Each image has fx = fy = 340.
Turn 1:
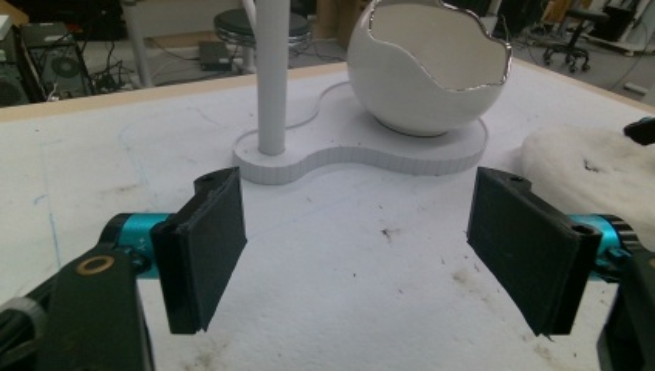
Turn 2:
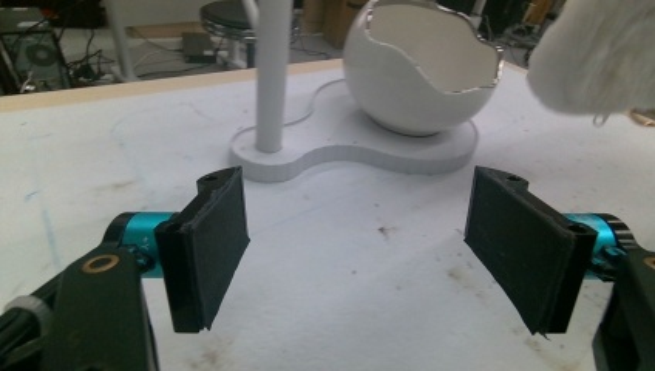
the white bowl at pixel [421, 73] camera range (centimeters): 24.3
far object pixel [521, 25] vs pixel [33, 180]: pixel [521, 25]
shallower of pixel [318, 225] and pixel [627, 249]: pixel [627, 249]
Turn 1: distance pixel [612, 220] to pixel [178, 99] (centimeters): 34.7
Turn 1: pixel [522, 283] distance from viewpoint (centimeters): 8.2
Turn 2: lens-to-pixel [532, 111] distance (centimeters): 44.4
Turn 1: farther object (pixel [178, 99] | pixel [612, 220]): pixel [178, 99]
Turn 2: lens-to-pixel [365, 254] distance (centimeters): 20.7
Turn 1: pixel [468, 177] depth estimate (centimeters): 28.4
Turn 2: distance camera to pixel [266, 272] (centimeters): 18.6
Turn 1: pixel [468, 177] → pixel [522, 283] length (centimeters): 21.7
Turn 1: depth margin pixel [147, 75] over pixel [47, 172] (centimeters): 135.1
